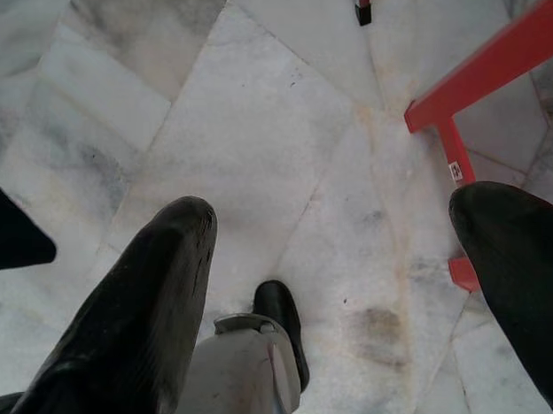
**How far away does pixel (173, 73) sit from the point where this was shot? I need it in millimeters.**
~677 mm

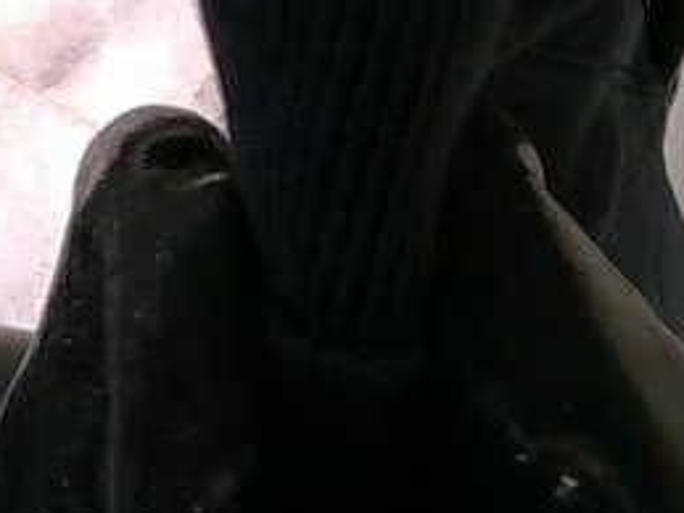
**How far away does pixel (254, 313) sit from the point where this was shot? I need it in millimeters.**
~62 mm

